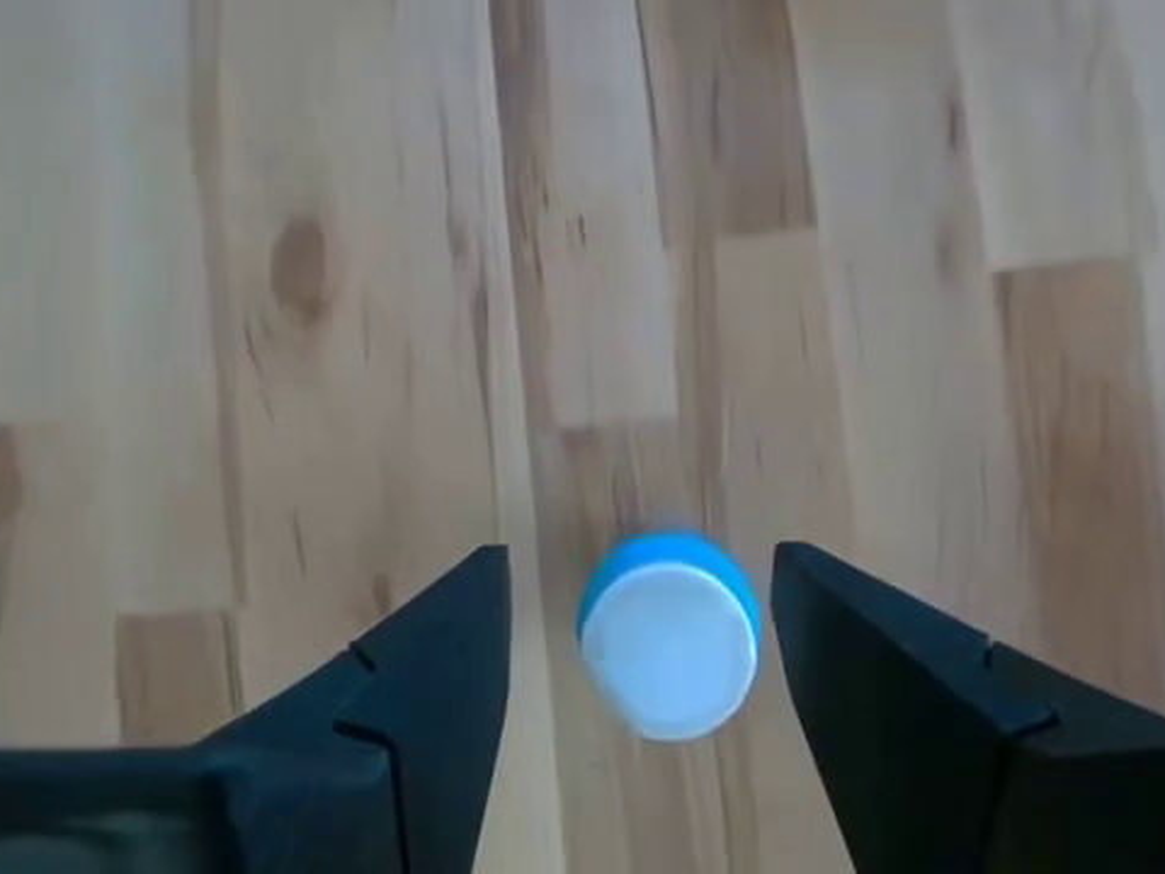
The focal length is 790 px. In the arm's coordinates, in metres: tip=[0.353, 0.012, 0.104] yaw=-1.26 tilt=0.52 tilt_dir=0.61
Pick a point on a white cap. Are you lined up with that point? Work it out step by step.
White cap: pixel (668, 637)
Spot straight below the gripper: (660, 566)
Offset right in the image ~ 0.001 m
Offset up in the image ~ -0.011 m
Image right, in the arm's axes = (cos(yaw), sin(yaw)) = (cos(-1.26), sin(-1.26)) = (0.306, -0.952)
Image up, in the arm's axes = (-sin(yaw), cos(yaw)) = (0.952, 0.306)
Move = offset right * image right + offset up * image up = 0.001 * (0.306, -0.952) + (-0.011) * (0.952, 0.306) = (-0.010, -0.004) m
New position = tip + move = (0.353, 0.012) + (-0.010, -0.004) = (0.343, 0.008) m
Distance to move = sqrt((-0.010)**2 + (-0.004)**2) = 0.011 m
Lined up (within 0.02 m)? 0.011 < 0.02, so yes
